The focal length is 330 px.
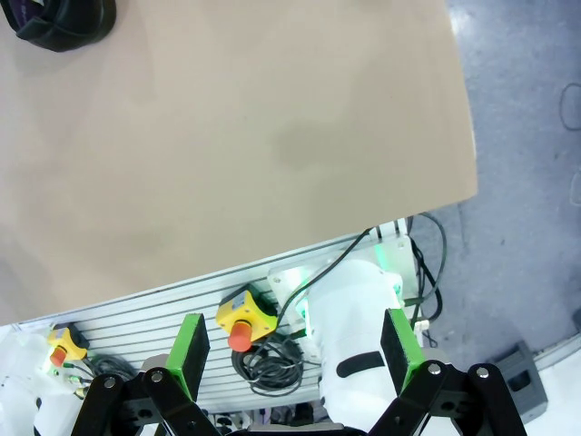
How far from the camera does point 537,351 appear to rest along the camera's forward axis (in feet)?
6.084

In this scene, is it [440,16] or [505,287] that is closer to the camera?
[440,16]

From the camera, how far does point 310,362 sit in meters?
0.642

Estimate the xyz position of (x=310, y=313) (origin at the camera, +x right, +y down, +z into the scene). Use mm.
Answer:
(30, 140, 503)

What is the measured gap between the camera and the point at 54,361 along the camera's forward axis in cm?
57.3

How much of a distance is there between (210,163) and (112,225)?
148 millimetres

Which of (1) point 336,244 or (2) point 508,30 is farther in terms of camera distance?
(2) point 508,30

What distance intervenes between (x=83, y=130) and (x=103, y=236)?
0.132 metres

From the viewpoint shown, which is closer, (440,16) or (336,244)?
(440,16)

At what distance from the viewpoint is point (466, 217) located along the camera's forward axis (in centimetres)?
132.2

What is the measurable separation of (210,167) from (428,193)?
0.227 metres

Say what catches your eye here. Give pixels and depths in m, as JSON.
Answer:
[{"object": "yellow emergency-stop button", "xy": [243, 320], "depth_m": 0.525}]

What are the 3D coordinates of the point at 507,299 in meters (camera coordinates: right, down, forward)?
(1.244, 0.428, 1.569)

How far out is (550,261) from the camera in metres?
1.445

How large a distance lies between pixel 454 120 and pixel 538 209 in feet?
4.783

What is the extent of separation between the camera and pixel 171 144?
30.3cm

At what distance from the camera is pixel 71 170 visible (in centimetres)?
31.3

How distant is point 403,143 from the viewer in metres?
0.302
